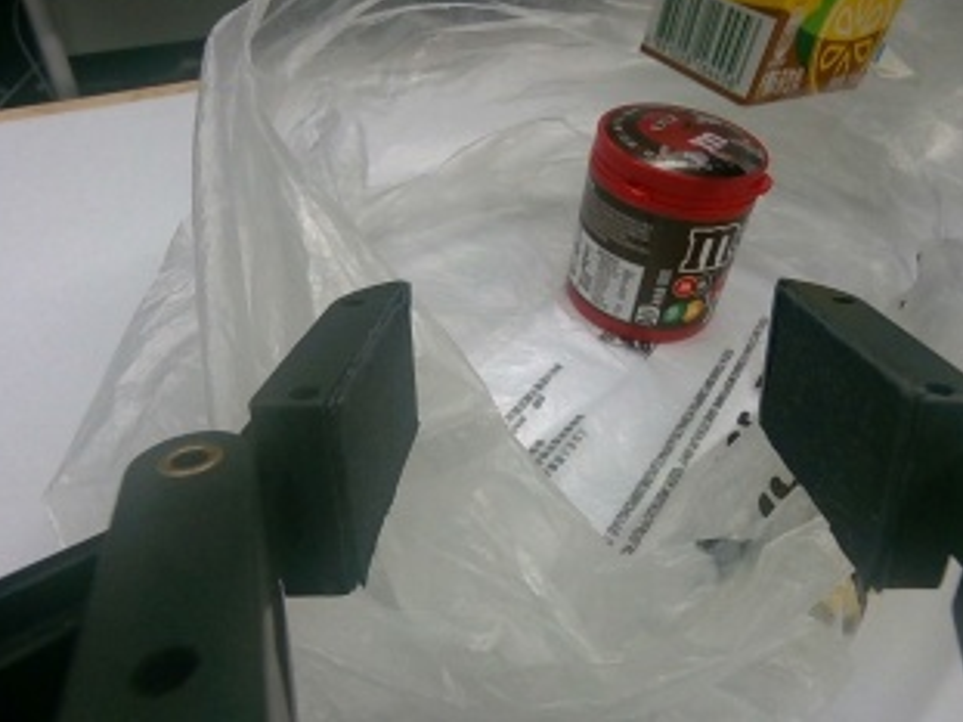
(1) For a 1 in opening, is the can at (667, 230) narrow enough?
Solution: nope
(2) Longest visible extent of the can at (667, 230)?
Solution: approximately 0.091 m
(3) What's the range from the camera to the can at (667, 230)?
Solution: approximately 0.236 m
